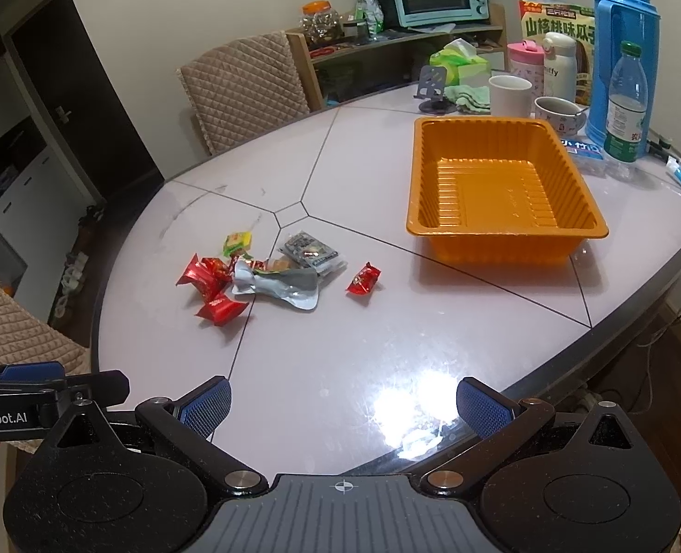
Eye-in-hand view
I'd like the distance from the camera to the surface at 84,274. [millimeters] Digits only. 2003
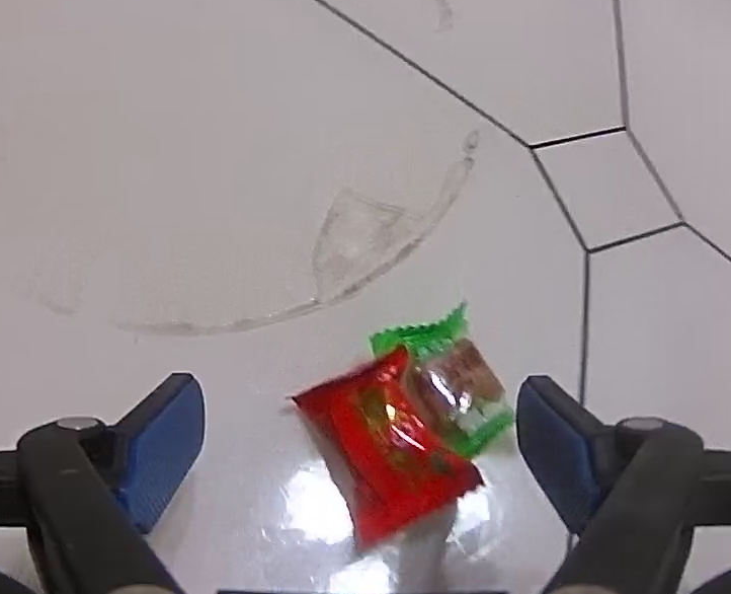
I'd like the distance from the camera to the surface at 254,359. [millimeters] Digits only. 214
